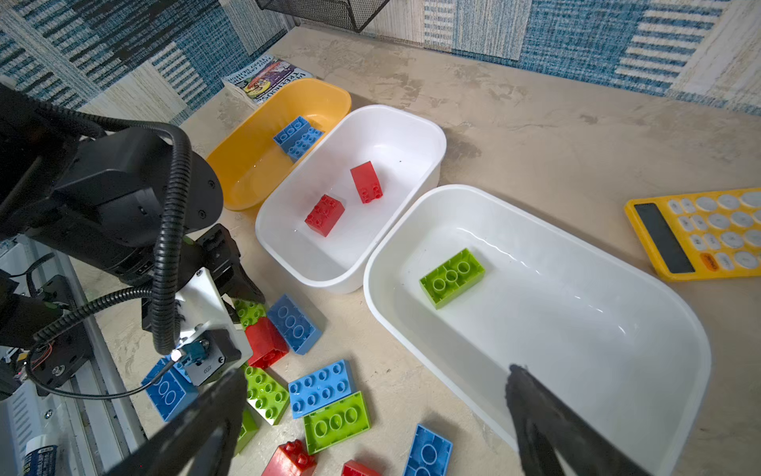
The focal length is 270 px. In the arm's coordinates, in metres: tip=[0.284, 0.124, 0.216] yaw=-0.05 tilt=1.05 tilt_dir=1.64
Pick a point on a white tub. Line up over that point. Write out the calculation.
White tub: pixel (564, 311)
Spot straight below the gripper: (417, 405)
Offset right in the picture ≈ 0.154 m
Offset up in the picture ≈ 0.073 m
Picture right, in the arm's axes = (cos(yaw), sin(yaw)) = (cos(-0.05), sin(-0.05)) = (0.999, -0.050)
Picture up, in the arm's axes = (-sin(yaw), cos(yaw)) = (0.050, 0.999)
Move = offset right × picture right + offset up × picture up = 0.154 × (0.999, -0.050) + 0.073 × (0.050, 0.999) = (0.157, 0.065) m
Target = tip + move = (0.284, 0.124) + (0.157, 0.065) = (0.441, 0.189) m
Length of the move = √(0.157² + 0.065²) = 0.170 m
Lined up before the move (within 0.02 m)? 0.170 ≥ 0.02, so no
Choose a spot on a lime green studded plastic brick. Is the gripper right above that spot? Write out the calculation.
Lime green studded plastic brick: pixel (445, 283)
Spot straight below the gripper: (417, 405)
Offset right in the picture ≈ 0.041 m
Offset up in the picture ≈ 0.104 m
Picture right, in the arm's axes = (cos(yaw), sin(yaw)) = (cos(-0.05), sin(-0.05)) = (0.999, -0.050)
Picture up, in the arm's axes = (-sin(yaw), cos(yaw)) = (0.050, 0.999)
Move = offset right × picture right + offset up × picture up = 0.041 × (0.999, -0.050) + 0.104 × (0.050, 0.999) = (0.046, 0.102) m
Target = tip + move = (0.284, 0.124) + (0.046, 0.102) = (0.330, 0.226) m
Length of the move = √(0.046² + 0.102²) = 0.112 m
Lined up (within 0.02 m)? 0.112 ≥ 0.02, so no
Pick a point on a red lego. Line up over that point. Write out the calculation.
Red lego: pixel (363, 172)
Spot straight below the gripper: (417, 405)
Offset right in the picture ≈ -0.048 m
Offset up in the picture ≈ 0.261 m
Picture right, in the arm's axes = (cos(yaw), sin(yaw)) = (cos(-0.05), sin(-0.05)) = (0.999, -0.050)
Picture up, in the arm's axes = (-sin(yaw), cos(yaw)) = (0.050, 0.999)
Move = offset right × picture right + offset up × picture up = -0.048 × (0.999, -0.050) + 0.261 × (0.050, 0.999) = (-0.035, 0.263) m
Target = tip + move = (0.284, 0.124) + (-0.035, 0.263) = (0.249, 0.387) m
Length of the move = √((-0.035)² + 0.263²) = 0.265 m
Lined up before the move (within 0.02 m)? 0.265 ≥ 0.02, so no
